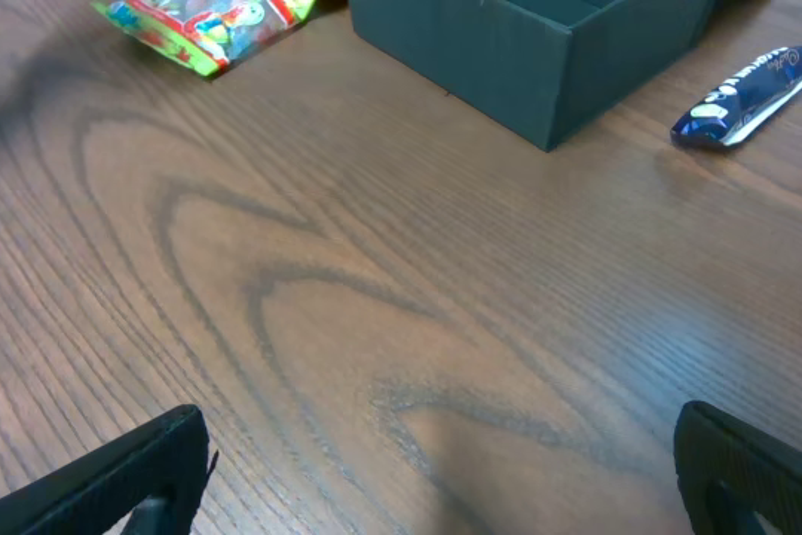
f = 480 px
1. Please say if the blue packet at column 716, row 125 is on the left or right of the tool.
Right.
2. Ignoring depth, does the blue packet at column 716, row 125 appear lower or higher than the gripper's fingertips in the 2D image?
Higher.
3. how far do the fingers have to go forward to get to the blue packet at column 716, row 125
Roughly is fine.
About 0.22 meters.
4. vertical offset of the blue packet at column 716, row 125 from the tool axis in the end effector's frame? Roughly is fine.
0.03 meters up.
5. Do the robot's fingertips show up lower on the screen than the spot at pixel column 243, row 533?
No.
